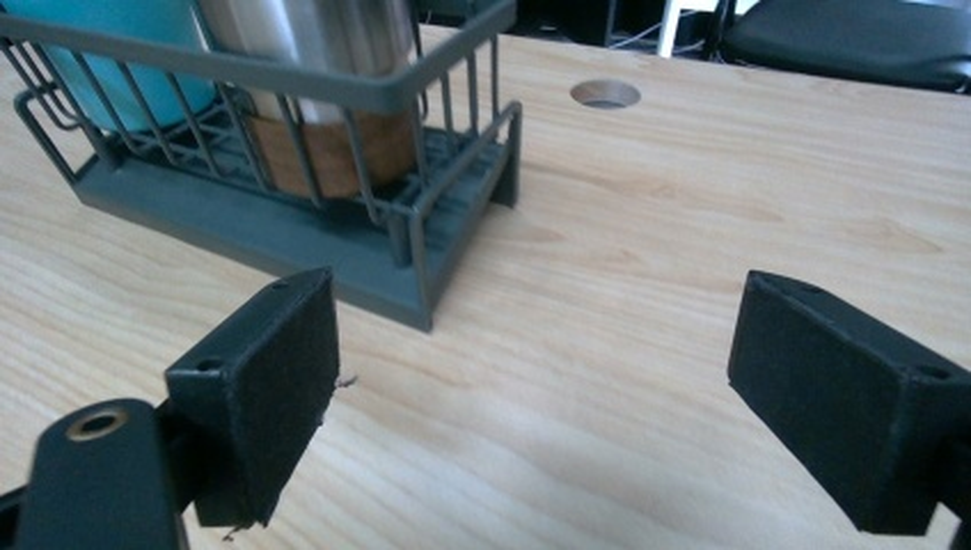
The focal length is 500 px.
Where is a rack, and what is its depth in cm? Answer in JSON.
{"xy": [179, 177], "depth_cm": 25.7}
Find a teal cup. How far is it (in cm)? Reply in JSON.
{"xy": [166, 24], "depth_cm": 22.1}
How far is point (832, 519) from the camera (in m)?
0.148
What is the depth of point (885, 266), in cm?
22.3
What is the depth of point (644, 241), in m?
0.240
